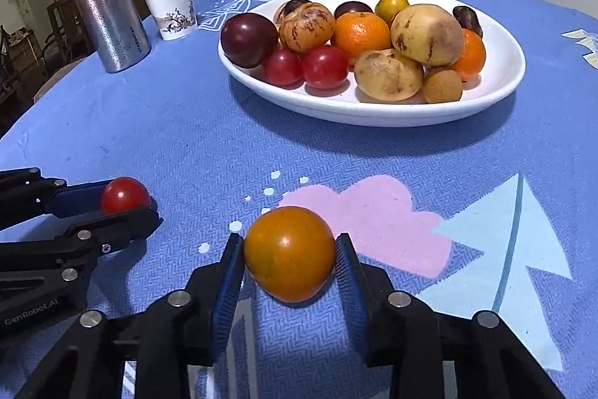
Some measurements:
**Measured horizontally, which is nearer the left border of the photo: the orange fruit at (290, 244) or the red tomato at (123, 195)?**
The red tomato.

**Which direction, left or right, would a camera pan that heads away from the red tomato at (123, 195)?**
Right.

